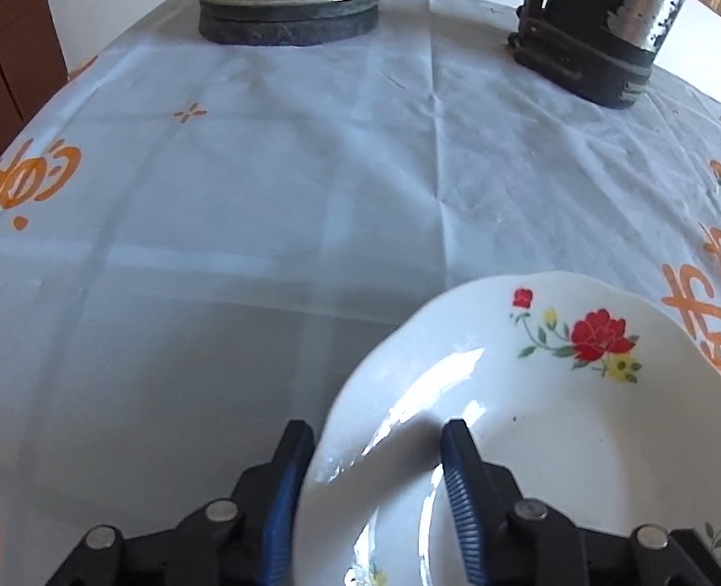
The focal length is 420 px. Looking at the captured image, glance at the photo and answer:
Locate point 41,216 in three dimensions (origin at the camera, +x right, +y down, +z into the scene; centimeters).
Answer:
(-16.8, -4.4, 16.9)

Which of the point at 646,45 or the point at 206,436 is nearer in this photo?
the point at 206,436

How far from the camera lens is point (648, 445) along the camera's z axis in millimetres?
127

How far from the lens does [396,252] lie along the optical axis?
0.562ft

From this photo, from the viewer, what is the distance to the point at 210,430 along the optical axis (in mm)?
126

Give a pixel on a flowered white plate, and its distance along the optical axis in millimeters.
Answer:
(586, 439), 133 millimeters

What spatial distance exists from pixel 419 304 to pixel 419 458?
0.06 metres

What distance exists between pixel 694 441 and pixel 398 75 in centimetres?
26.9

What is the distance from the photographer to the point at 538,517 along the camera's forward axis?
6.9 centimetres

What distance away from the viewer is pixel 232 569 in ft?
0.20

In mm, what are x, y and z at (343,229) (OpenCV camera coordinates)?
(-7, -27, 175)

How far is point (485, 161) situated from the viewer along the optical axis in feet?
0.69

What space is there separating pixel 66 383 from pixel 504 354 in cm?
16.2

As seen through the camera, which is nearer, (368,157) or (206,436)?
(206,436)

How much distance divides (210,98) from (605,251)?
24.3 centimetres

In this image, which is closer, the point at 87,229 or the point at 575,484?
the point at 575,484

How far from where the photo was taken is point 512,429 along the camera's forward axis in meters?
0.13

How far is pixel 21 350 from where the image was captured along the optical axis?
0.431 ft

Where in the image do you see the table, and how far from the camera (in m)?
[267,216], 0.176 m
